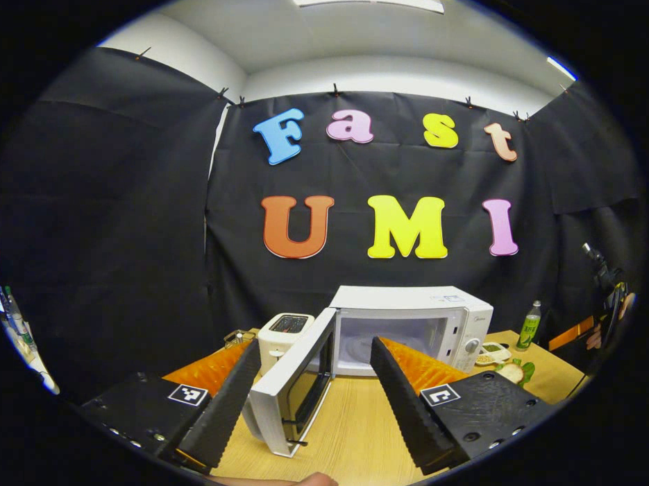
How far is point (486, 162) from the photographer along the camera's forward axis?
761 millimetres

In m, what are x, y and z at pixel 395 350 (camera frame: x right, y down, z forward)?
(0.046, 0.077, 0.121)

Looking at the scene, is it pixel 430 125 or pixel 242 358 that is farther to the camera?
pixel 430 125

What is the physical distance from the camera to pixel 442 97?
843mm

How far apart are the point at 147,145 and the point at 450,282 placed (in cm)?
134.1

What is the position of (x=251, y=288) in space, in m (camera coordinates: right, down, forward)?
(-0.307, 0.219, 0.883)

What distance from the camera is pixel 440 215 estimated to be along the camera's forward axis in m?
0.809

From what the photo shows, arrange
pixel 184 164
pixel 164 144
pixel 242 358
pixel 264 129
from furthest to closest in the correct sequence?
pixel 264 129 → pixel 184 164 → pixel 164 144 → pixel 242 358

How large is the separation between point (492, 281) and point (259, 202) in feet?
3.507

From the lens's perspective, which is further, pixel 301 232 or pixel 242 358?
pixel 301 232

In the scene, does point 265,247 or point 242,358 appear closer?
point 242,358

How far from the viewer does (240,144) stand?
920 millimetres

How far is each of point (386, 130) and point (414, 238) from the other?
563 mm

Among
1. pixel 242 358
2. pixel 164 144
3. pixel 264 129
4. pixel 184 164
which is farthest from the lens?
pixel 264 129

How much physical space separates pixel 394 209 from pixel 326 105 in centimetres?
68.1

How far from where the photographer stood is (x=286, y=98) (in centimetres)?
92.9

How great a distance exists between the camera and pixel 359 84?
908 millimetres

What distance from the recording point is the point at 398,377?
0.088 meters

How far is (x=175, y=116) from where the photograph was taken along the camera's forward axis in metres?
0.644

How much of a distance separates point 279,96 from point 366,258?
42.56 inches

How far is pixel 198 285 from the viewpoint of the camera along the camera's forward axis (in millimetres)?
824

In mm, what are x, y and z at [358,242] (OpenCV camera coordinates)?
(132, -3, 853)

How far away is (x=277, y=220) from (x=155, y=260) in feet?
1.733
